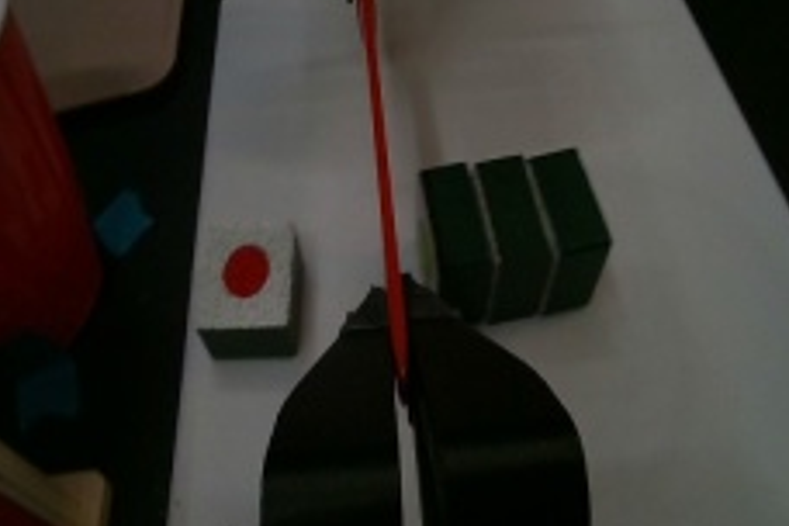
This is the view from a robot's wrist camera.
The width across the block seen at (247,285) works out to forty millimetres.
